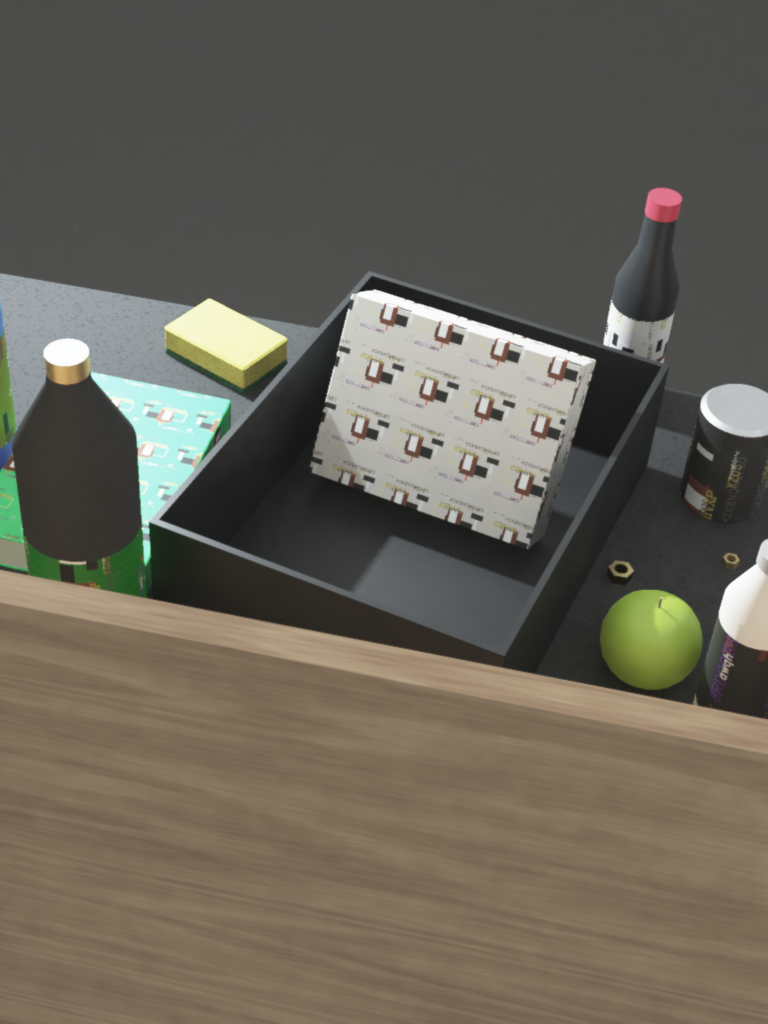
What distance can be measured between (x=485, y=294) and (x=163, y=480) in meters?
1.90

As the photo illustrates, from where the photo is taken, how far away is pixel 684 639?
49.53 inches

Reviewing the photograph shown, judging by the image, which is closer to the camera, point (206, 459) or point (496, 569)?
point (206, 459)

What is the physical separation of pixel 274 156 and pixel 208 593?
2.46 m

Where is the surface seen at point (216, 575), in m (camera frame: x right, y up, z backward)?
(-0.131, -0.050, -1.245)

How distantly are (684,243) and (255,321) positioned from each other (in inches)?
76.90

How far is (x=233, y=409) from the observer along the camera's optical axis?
5.052 feet

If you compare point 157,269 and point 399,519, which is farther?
point 157,269

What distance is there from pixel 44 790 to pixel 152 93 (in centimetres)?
316.0

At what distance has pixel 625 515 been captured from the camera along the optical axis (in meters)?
1.46

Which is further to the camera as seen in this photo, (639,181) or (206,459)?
(639,181)

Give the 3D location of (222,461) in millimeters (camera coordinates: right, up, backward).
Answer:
(-134, 42, -1323)

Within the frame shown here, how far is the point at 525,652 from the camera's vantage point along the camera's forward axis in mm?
1235

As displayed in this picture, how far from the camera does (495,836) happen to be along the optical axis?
77.1 centimetres

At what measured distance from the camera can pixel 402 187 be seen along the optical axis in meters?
3.50

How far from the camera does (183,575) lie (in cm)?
126.3

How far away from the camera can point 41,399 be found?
43.19 inches
